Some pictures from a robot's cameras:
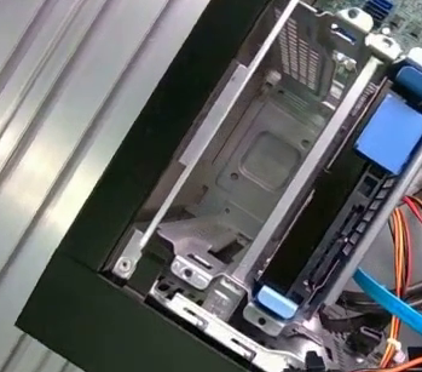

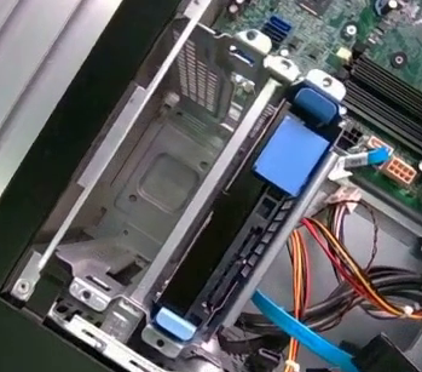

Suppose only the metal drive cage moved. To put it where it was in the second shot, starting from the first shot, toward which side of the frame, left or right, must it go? left
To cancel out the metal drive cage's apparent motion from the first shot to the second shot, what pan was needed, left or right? left
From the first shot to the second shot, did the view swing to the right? yes
